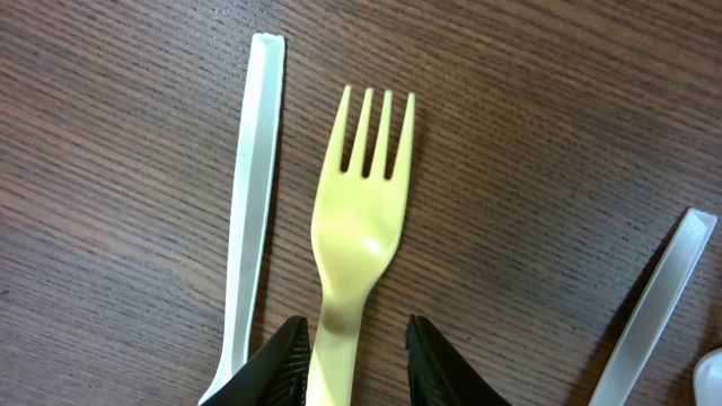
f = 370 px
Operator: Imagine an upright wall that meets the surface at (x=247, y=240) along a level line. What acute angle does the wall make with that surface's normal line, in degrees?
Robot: 2
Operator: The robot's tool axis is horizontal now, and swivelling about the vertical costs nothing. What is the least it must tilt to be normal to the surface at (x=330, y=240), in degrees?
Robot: 88
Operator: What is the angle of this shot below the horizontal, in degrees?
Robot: 76
